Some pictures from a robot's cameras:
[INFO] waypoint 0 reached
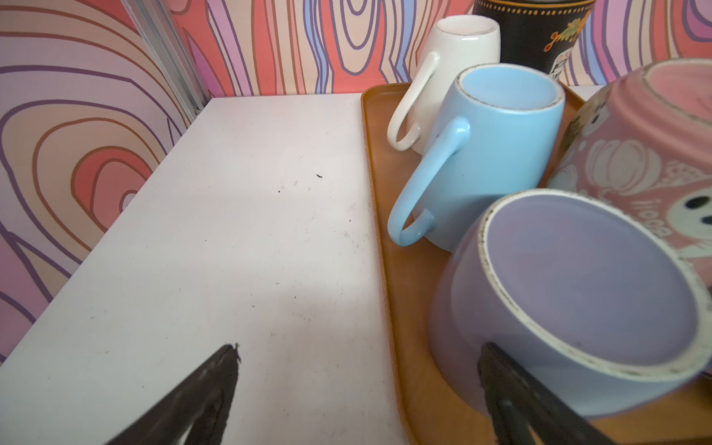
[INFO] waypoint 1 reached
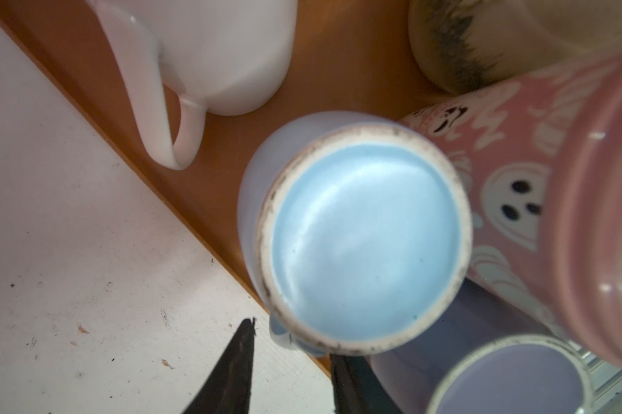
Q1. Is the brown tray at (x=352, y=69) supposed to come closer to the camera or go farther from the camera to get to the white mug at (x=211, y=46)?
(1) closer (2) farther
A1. (1)

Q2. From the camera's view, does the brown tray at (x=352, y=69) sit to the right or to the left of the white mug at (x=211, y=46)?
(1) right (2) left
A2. (1)

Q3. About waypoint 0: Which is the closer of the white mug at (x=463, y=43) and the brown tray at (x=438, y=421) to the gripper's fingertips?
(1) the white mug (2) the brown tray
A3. (2)

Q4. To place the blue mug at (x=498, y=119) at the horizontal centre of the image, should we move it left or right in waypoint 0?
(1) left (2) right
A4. (1)

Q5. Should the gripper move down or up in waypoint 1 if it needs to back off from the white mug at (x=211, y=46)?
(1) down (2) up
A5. (1)

